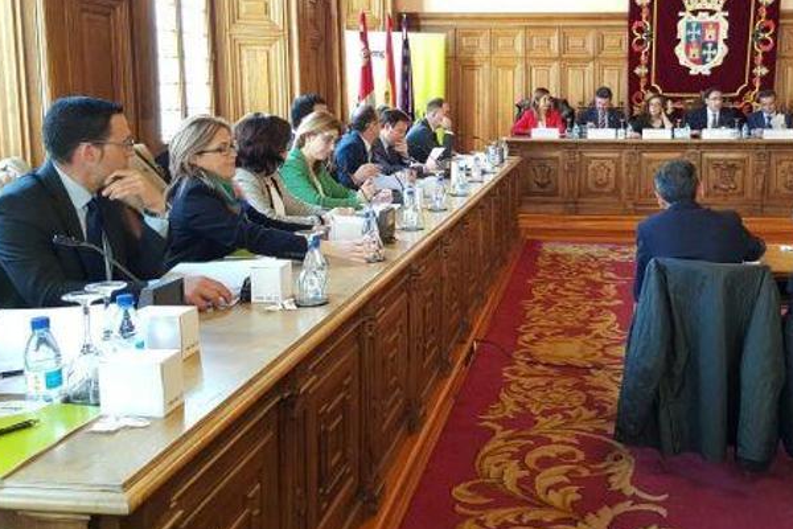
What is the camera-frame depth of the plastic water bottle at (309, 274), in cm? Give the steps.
Opposite edges: (311, 233), (311, 307)
Real span across the view: about 20.9 cm
Span in the image = 307 - 233 = 74 px
Focal length: about 870 px
Depth = focal length * real span / span in the image = 870 * 20.9 / 74 = 245.7 cm
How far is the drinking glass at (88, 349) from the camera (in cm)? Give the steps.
Opposite edges: (83, 290), (80, 404)
Real span across the view: about 22.0 cm
Span in the image = sqrt((83 - 80)^2 + (404 - 290)^2) = 114 px
Depth = focal length * real span / span in the image = 870 * 22.0 / 114 = 167.9 cm
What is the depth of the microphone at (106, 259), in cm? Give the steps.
Opposite edges: (54, 236), (140, 281)
Real span across the view: about 24.5 cm
Span in the image = sqrt((140 - 54)^2 + (281 - 236)^2) = 97 px
Depth = focal length * real span / span in the image = 870 * 24.5 / 97 = 219.7 cm
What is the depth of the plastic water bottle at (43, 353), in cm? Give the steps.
Opposite edges: (41, 315), (45, 401)
Real span across the view: about 16.6 cm
Span in the image = sqrt((45 - 41)^2 + (401 - 315)^2) = 86 px
Depth = focal length * real span / span in the image = 870 * 16.6 / 86 = 167.9 cm
